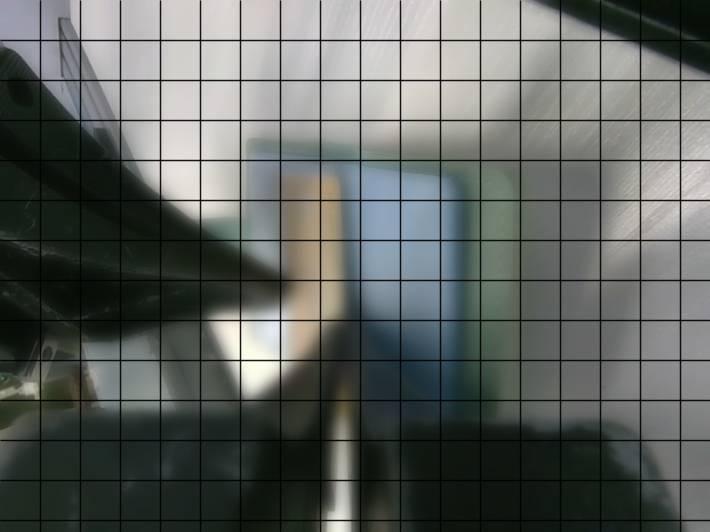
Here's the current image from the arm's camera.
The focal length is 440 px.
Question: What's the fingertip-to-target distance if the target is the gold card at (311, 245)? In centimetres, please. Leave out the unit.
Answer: 3.3

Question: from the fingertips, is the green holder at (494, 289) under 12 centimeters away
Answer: yes

